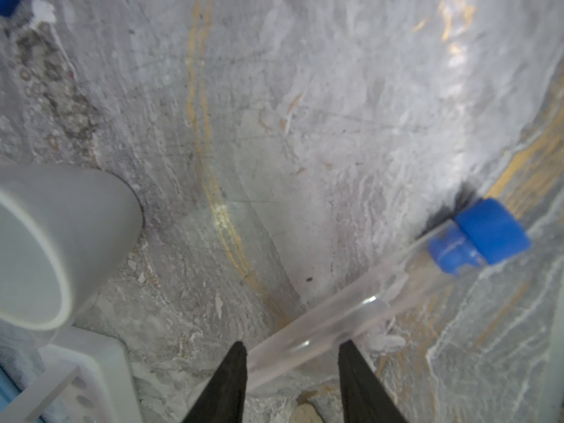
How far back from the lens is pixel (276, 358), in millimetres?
111
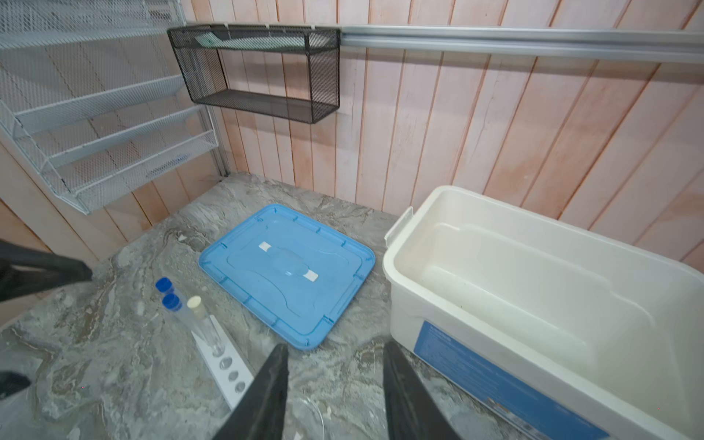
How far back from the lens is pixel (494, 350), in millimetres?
259
